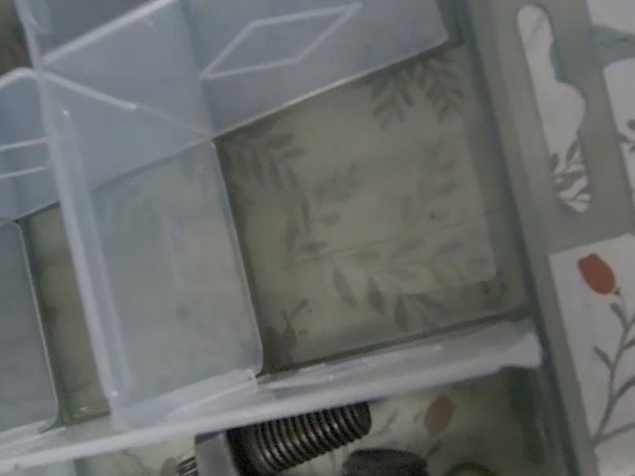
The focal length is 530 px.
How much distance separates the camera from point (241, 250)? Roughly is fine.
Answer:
15cm.
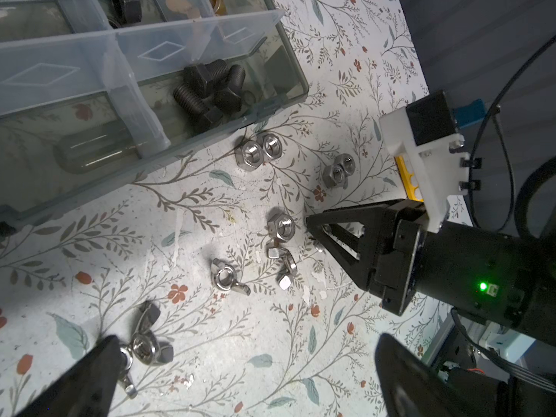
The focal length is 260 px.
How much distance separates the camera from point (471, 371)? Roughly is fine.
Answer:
37cm.
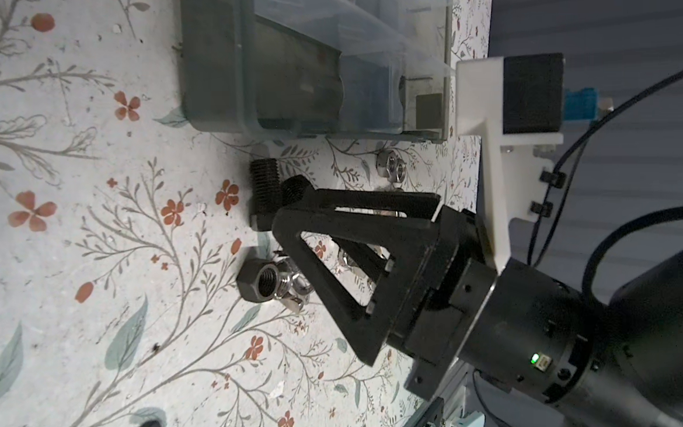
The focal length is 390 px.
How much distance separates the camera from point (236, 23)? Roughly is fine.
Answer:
17cm.
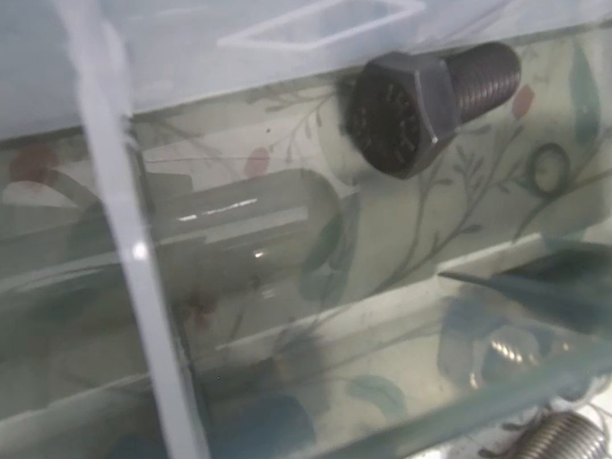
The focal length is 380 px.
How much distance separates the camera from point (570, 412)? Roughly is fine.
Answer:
14cm.
